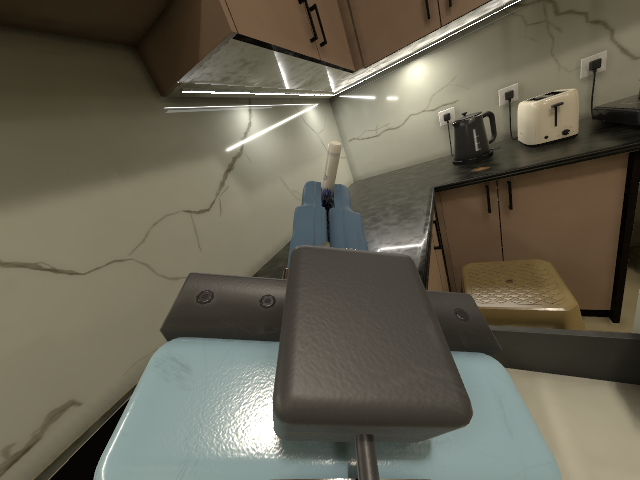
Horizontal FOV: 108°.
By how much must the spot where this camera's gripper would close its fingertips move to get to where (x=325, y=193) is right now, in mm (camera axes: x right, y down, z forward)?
(1, -1, -20)

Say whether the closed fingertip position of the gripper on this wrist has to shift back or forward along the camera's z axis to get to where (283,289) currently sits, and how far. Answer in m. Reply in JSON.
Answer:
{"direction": "back", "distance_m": 0.084}

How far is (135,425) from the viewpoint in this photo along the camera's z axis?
45mm

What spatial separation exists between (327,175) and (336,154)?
1.3cm

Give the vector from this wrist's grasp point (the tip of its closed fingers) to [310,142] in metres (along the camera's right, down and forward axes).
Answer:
(-0.059, -0.549, 1.214)

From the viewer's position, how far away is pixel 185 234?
68.4 centimetres

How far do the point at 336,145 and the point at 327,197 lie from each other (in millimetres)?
30

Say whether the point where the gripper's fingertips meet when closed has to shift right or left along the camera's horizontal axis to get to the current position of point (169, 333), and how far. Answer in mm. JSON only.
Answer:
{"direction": "left", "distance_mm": 41}

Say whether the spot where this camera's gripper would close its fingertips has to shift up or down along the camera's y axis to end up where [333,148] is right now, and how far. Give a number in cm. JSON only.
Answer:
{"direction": "up", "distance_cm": 2.0}

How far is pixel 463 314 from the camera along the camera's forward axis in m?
0.074

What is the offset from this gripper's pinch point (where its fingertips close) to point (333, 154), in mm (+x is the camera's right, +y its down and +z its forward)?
(4, -18, -35)

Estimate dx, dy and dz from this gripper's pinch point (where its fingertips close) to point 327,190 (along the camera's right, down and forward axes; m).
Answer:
(0.002, -0.002, -0.022)

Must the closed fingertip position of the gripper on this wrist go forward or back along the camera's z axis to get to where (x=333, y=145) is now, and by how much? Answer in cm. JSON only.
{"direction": "back", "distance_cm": 3.8}

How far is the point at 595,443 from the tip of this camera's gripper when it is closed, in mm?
556

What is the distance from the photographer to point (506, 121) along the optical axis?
1.336m

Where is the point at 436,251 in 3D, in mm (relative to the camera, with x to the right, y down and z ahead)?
(497, 49, 991)

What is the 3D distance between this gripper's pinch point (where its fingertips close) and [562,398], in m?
0.571

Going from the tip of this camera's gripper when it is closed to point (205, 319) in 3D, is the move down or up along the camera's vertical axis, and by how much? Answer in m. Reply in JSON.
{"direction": "down", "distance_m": 0.048}

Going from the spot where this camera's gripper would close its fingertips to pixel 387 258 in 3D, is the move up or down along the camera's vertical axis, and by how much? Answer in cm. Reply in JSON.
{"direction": "down", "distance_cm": 3.1}
